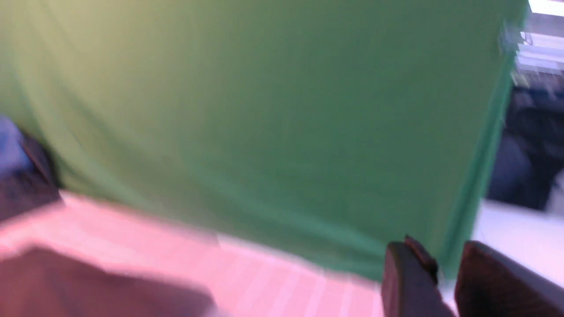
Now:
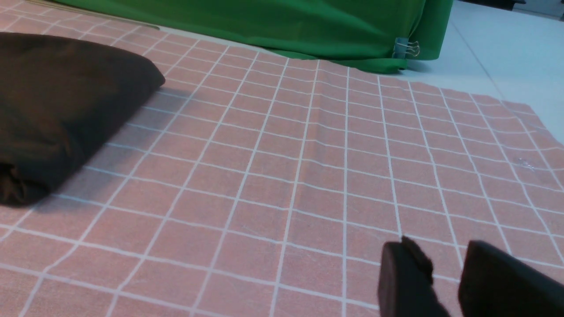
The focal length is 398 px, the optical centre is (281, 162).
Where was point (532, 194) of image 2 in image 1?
out of view
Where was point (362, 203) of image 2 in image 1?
out of view
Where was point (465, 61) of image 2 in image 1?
hidden
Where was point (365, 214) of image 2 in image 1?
out of view
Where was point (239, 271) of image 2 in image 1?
out of view
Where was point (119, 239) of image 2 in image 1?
out of view
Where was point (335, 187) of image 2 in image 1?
out of view
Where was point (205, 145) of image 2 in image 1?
out of view
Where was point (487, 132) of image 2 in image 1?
out of view
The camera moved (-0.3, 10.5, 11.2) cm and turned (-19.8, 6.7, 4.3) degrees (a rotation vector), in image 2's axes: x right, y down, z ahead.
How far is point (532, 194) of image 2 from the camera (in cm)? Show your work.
In image 1: out of view, so can't triangulate
Depth ≈ 40.6 cm
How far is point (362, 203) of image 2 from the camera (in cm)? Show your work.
In image 1: out of view, so can't triangulate
Depth ≈ 35.1 cm
